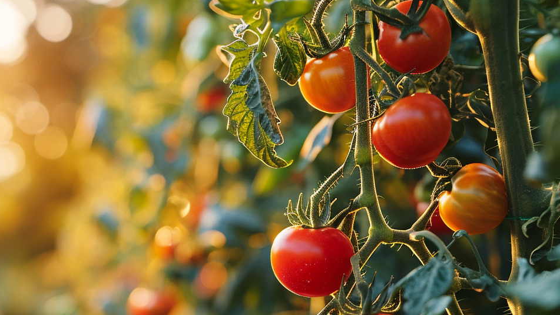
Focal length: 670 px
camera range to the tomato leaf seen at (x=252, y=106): 329 millimeters
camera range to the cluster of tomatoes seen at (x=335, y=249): 328 millimeters
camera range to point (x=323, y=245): 327 millimeters
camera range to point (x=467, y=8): 334 millimeters
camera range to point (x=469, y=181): 333 millimeters
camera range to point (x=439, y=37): 328 millimeters
